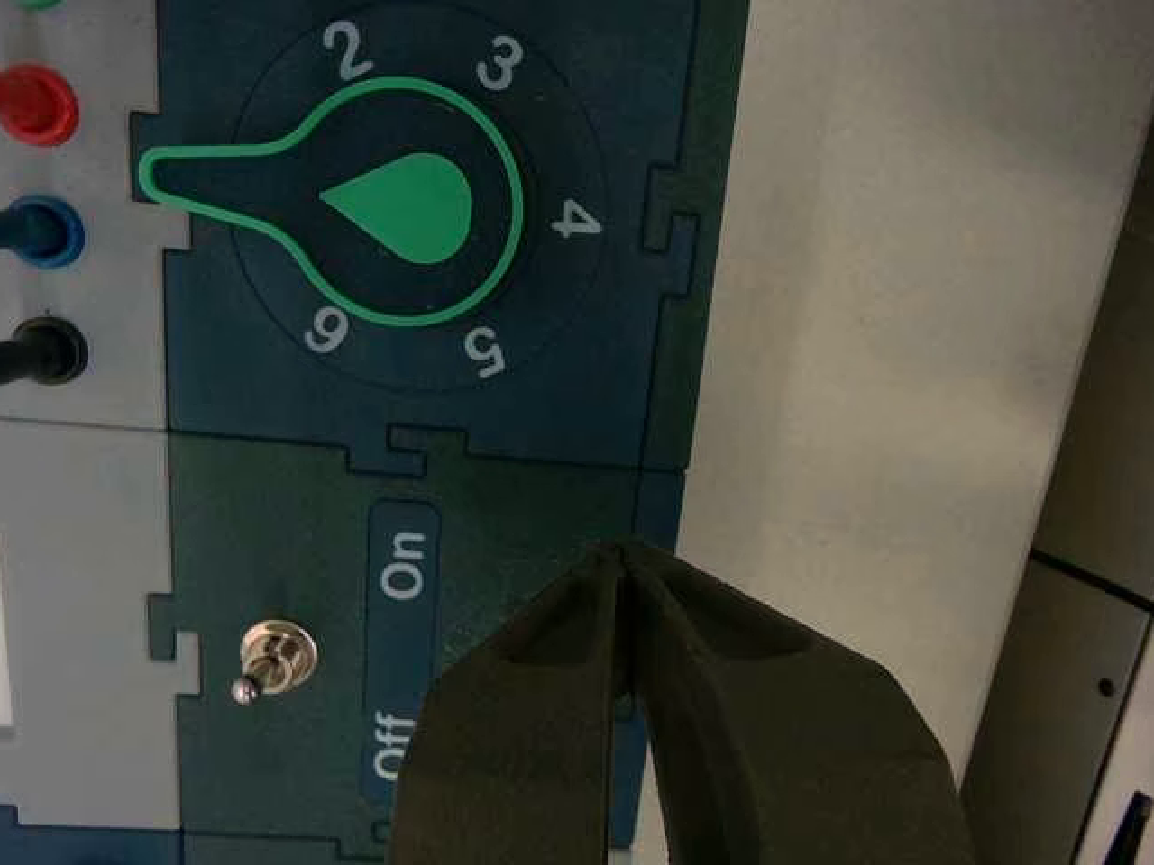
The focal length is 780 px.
The real-world width of the top toggle is close to 1.7 centimetres.
The top toggle sits 17.2 centimetres from the camera.
